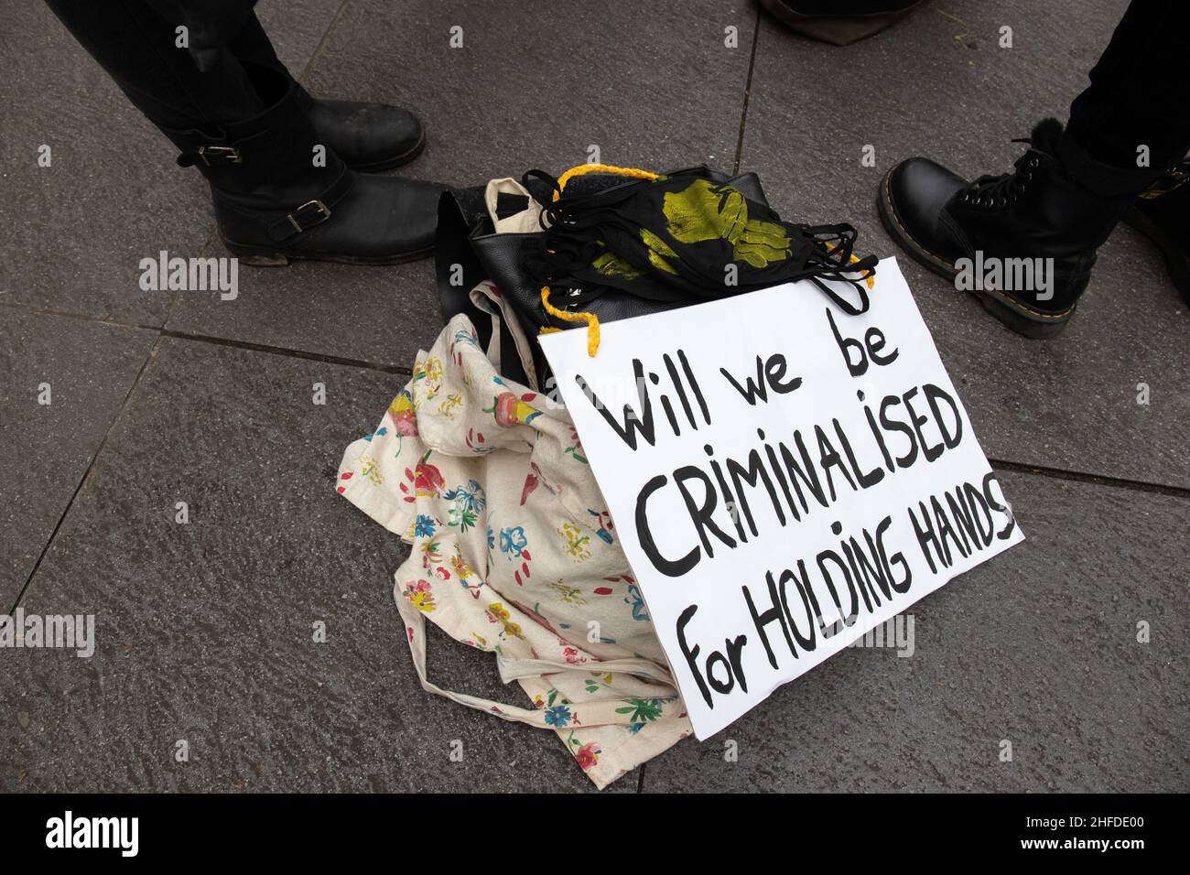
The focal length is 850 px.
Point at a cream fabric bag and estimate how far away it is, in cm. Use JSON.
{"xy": [515, 551], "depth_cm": 75.0}
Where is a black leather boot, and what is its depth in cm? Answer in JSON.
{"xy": [304, 192], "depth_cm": 93.2}
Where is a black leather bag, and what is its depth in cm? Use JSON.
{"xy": [524, 249], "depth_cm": 77.2}
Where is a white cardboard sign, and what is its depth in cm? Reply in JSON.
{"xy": [781, 476], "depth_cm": 72.7}
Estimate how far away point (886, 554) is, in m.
0.76
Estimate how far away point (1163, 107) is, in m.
0.77
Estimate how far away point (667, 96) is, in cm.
114.5
